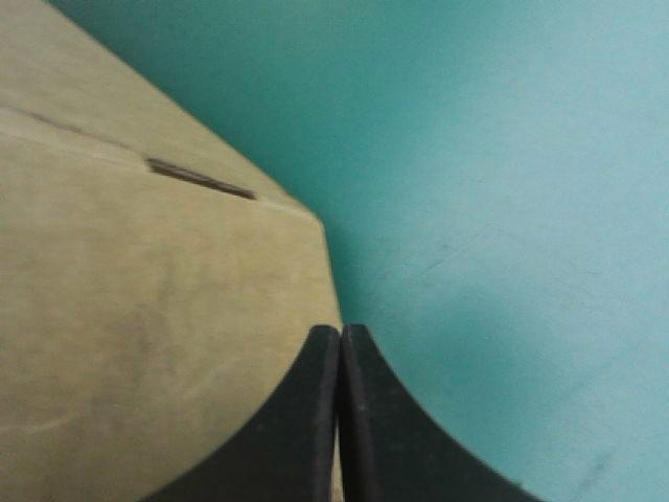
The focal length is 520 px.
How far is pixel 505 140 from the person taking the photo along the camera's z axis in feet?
0.888

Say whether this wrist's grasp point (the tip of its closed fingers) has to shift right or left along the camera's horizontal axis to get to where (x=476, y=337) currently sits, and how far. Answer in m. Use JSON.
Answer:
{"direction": "right", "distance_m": 0.070}

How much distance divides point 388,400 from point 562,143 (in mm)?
219

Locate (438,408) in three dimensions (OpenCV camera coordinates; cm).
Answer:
(5.2, 9.0, 25.8)

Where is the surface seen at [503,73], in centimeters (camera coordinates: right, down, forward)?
(9.0, -8.1, 27.6)

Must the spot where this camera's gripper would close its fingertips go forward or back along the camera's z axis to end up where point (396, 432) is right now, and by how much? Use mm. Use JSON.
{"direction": "back", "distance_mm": 46}

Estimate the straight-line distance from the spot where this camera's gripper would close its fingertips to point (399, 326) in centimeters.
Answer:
15.1

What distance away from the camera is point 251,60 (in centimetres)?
31.2

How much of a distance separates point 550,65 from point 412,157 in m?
0.085

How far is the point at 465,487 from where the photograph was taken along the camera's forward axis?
2.43 inches

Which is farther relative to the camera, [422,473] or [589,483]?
[589,483]

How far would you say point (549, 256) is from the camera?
0.256 meters

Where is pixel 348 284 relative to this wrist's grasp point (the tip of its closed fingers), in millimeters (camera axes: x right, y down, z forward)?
(7, -1, 156)

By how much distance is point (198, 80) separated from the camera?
0.320 meters

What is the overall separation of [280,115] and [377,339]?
13.9cm

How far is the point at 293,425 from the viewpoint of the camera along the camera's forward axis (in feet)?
0.255

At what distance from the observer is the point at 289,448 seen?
0.234 feet

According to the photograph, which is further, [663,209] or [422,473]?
[663,209]

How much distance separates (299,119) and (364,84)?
0.042m

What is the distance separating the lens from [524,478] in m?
0.244

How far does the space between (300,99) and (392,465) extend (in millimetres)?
257

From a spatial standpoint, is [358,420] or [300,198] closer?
[358,420]

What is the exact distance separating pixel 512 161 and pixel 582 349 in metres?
0.098

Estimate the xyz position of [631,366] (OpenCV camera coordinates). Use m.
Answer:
(0.138, 0.065, 0.241)

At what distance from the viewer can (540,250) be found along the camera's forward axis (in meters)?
0.258
